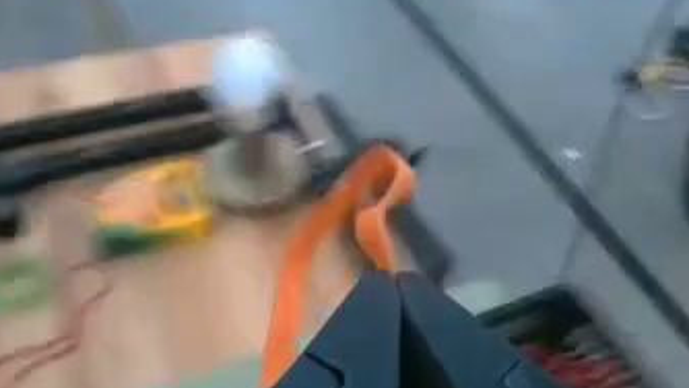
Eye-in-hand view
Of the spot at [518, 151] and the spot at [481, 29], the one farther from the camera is the spot at [481, 29].
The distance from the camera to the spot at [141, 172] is 60 centimetres.
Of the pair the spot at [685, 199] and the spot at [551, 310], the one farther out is the spot at [685, 199].
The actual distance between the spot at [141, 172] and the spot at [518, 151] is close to 160 centimetres.
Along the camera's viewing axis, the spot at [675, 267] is 177 centimetres out.
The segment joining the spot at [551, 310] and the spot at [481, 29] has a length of 229 centimetres.
